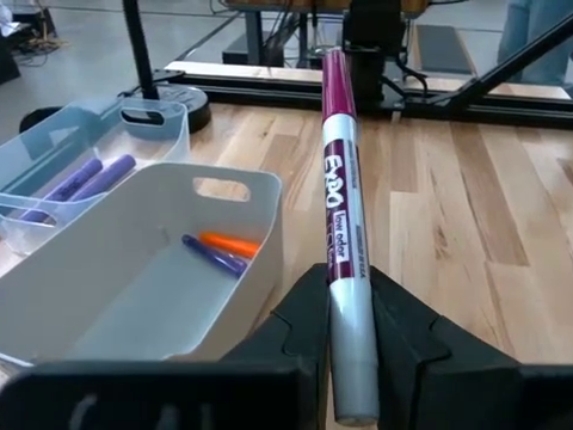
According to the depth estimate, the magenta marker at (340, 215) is 101 mm from the camera.
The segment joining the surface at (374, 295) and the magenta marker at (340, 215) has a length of 24 mm.
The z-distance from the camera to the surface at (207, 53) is 3463 mm.
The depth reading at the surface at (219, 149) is 540 mm.
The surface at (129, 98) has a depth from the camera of 550 mm.
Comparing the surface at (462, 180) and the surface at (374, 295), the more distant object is the surface at (462, 180).
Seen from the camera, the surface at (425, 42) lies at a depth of 3637 mm.
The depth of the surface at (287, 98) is 634 mm.
